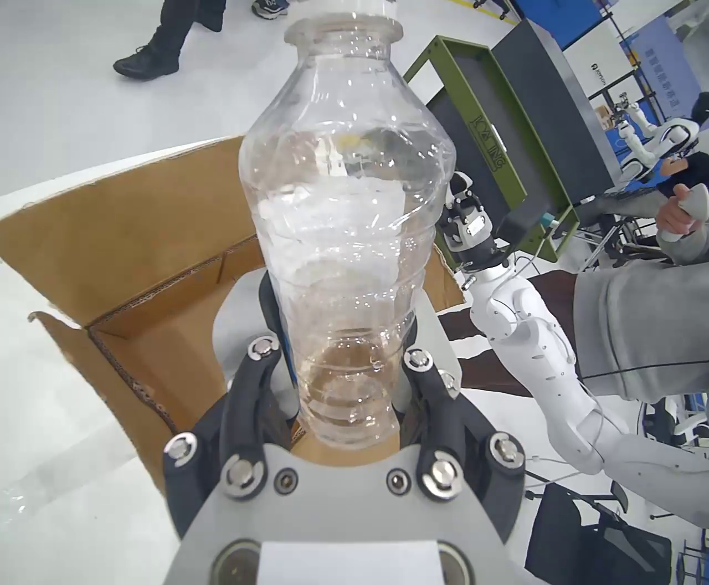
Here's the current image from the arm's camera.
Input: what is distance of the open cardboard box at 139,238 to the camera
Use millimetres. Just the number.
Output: 228
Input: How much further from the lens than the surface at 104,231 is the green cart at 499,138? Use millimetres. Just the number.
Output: 533
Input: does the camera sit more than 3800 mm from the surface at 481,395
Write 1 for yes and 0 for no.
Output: 0
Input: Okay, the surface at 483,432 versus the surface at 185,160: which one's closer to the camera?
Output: surface at 483,432
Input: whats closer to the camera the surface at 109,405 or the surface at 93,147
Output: surface at 109,405
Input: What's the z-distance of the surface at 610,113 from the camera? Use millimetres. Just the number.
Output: 2828
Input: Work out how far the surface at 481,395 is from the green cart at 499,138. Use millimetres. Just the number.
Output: 1496
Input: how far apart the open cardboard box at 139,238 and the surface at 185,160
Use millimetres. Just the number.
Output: 80
